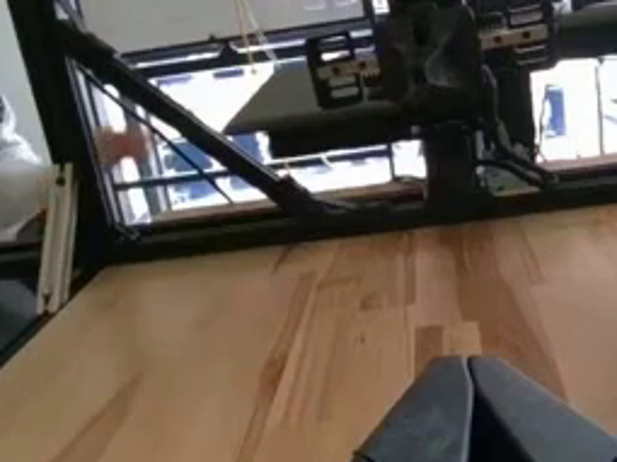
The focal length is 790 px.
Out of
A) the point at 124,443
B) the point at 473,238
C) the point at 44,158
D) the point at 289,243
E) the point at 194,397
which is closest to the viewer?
the point at 124,443

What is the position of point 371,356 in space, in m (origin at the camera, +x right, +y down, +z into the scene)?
(0.043, 0.084, 0.523)

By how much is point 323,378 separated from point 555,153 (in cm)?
44.0

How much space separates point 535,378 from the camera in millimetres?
454

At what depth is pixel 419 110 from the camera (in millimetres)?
713

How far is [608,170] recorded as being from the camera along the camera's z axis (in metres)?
0.749

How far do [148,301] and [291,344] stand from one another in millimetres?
184

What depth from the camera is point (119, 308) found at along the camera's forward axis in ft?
2.284

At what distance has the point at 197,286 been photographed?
0.714 metres

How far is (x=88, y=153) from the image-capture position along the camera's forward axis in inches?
29.99

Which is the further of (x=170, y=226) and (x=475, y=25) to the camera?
(x=170, y=226)

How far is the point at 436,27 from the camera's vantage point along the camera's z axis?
1.841 feet

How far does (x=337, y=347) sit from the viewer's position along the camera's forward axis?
0.544 meters

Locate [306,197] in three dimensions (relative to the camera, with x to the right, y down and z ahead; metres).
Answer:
(0.000, -0.033, 0.772)

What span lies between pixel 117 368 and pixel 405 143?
397 millimetres

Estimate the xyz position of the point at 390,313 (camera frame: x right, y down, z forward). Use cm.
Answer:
(6.2, 6.1, 58.0)

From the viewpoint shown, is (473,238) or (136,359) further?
(473,238)

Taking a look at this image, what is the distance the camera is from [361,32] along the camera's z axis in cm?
60.0

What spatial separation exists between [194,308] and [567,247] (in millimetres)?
313

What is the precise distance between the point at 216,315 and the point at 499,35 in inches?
12.18

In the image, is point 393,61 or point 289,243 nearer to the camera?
point 393,61

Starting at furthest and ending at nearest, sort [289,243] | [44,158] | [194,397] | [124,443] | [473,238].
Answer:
[44,158]
[289,243]
[473,238]
[194,397]
[124,443]

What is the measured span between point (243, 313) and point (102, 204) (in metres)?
0.229
